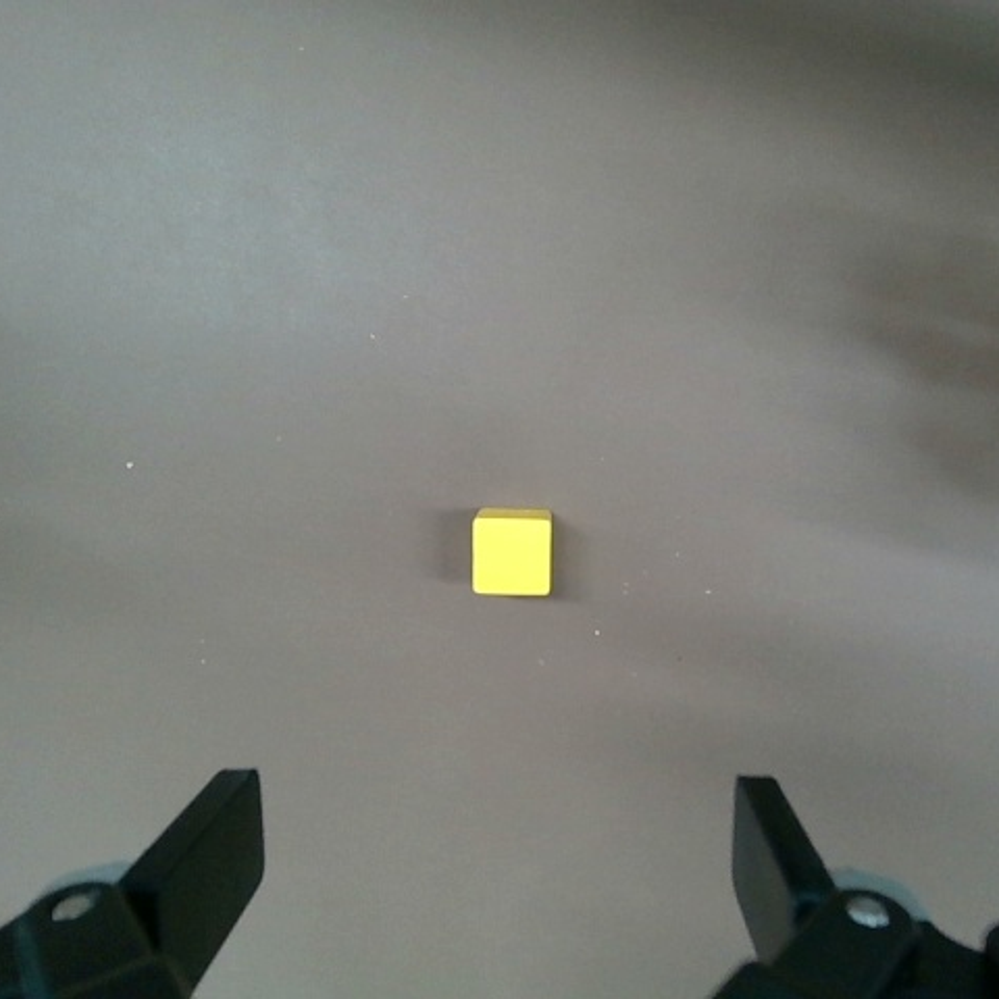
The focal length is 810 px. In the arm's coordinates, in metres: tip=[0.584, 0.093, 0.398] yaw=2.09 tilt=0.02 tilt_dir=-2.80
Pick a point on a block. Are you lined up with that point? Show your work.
Block: at (515, 540)
Spot straight below the gripper: (534, 544)
Error right in the picture ≈ -0.012 m
Error up in the picture ≈ 0.003 m
Picture right, in the arm's axes = (cos(yaw), sin(yaw)) = (cos(2.09), sin(2.09)) = (-0.496, 0.868)
Picture up, in the arm's axes = (-sin(yaw), cos(yaw)) = (-0.868, -0.496)
Move = error right × picture right + error up × picture up = -0.012 × (-0.496, 0.868) + 0.003 × (-0.868, -0.496) = (0.003, -0.012) m
Goal = tip + move = (0.584, 0.093) + (0.003, -0.012) = (0.587, 0.081) m
Length of the move = √(0.003² + (-0.012)²) = 0.012 m
Lined up (within 0.02 m)? 0.012 < 0.02, so yes
